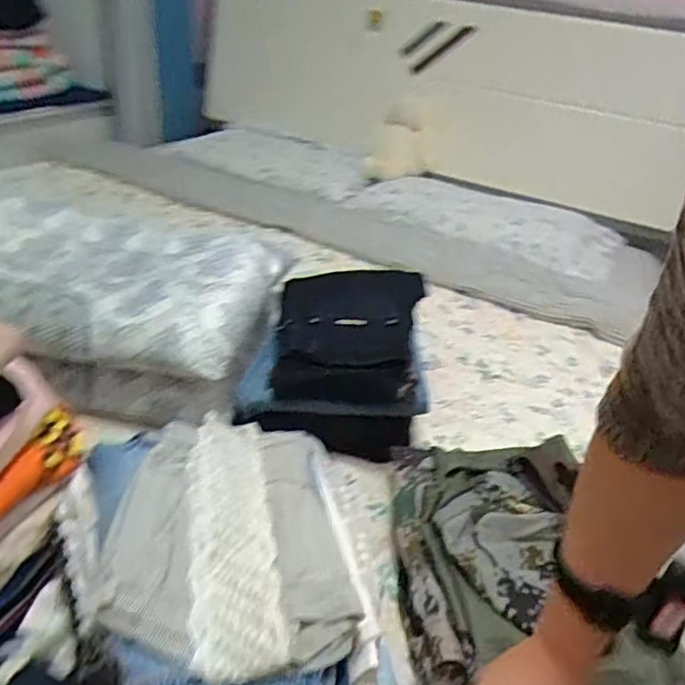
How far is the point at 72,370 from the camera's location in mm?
846

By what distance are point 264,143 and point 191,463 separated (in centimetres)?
143.9

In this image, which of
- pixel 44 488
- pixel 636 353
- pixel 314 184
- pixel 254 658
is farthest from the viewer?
pixel 314 184

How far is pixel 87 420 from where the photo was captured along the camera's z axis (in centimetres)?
87.6

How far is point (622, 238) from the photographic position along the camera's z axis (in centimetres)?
162.2

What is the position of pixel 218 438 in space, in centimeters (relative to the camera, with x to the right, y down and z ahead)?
(-15.4, 12.0, 73.6)

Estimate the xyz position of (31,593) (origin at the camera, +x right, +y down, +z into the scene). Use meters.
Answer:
(-0.297, 0.240, 0.565)

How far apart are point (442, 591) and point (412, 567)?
5.2cm

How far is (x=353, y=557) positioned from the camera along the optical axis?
63.7cm

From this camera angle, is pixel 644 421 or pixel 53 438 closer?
pixel 644 421

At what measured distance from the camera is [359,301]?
980 mm

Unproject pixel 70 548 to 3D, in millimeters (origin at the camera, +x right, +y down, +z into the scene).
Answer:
(-265, 201, 577)

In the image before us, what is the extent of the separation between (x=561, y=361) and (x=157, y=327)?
2.558 ft

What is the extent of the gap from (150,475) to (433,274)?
101.2cm

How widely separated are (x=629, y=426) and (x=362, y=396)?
1.614ft

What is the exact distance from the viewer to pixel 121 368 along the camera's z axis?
0.835 m

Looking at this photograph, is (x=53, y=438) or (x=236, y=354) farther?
(x=236, y=354)

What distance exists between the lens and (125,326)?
32.62 inches

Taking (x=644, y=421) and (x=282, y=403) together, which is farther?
(x=282, y=403)

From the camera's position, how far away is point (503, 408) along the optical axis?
3.434 ft

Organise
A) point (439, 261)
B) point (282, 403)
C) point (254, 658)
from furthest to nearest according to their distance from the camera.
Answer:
1. point (439, 261)
2. point (282, 403)
3. point (254, 658)

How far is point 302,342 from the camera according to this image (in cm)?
88.6

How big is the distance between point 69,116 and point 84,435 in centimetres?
121.0
